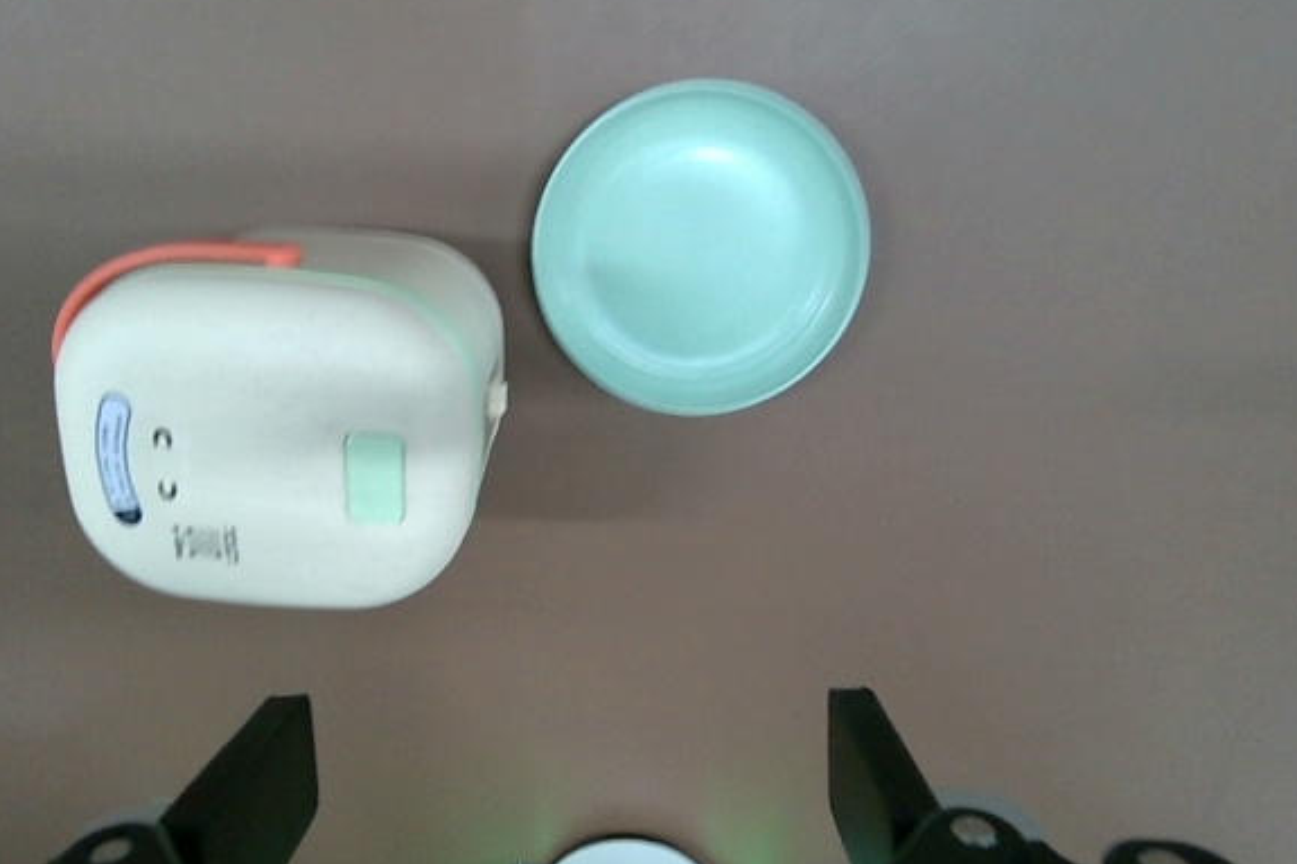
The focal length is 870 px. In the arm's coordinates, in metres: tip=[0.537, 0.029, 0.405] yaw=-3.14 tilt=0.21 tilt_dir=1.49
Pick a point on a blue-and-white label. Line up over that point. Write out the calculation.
Blue-and-white label: at (113, 461)
Where the gripper would land: (630, 250)
Offset right in the image ≈ -0.227 m
Offset up in the image ≈ -0.055 m
Image right, in the arm's axes = (cos(yaw), sin(yaw)) = (cos(-3.14), sin(-3.14)) = (-1.000, -0.002)
Image up, in the arm's axes = (-sin(yaw), cos(yaw)) = (0.002, -1.000)
Move = offset right × image right + offset up × image up = -0.227 × (-1.000, -0.002) + (-0.055) × (0.002, -1.000) = (0.227, 0.055) m
Goal = tip + move = (0.537, 0.029) + (0.227, 0.055) = (0.764, 0.084) m
Length of the move = √(0.227² + 0.055²) = 0.234 m
Lined up already (within 0.02 m)? 0.234 ≥ 0.02, so no
